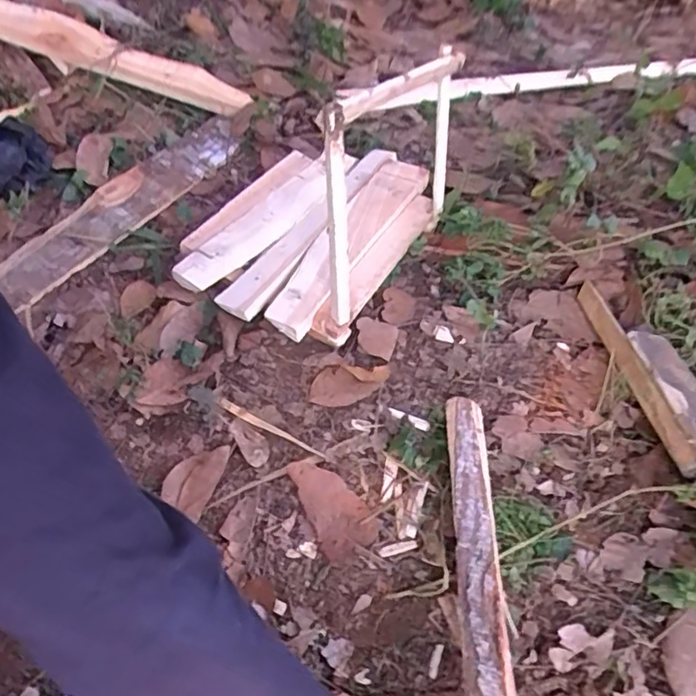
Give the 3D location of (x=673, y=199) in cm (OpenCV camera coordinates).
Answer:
(43.4, -19.9, 80.6)

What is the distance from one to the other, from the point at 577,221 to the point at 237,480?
56.4 centimetres

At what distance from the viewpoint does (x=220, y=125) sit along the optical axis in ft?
3.346

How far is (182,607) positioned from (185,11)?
1.252m

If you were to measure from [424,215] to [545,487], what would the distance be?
428mm

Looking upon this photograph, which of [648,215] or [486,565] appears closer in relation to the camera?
[486,565]

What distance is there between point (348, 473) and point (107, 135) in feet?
2.268

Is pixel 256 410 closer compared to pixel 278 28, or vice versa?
pixel 256 410

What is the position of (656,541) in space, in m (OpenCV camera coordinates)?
(0.293, 0.184, 0.569)

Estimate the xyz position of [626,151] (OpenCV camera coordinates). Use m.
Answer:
(0.450, -0.317, 0.975)

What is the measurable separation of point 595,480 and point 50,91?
3.341 ft

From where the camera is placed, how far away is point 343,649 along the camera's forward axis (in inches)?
20.55

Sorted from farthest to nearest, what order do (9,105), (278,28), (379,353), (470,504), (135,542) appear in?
(278,28)
(9,105)
(379,353)
(470,504)
(135,542)

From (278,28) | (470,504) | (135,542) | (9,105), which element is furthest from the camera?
(278,28)

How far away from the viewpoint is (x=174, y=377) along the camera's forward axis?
68.8cm

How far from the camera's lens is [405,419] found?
2.213 ft

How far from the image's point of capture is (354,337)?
74.7cm

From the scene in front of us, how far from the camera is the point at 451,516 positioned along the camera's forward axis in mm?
588

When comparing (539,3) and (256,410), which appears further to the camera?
(539,3)

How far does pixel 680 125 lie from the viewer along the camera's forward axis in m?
0.994

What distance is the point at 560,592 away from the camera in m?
0.547

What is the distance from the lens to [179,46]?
110.6 centimetres

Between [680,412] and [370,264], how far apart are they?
398 mm
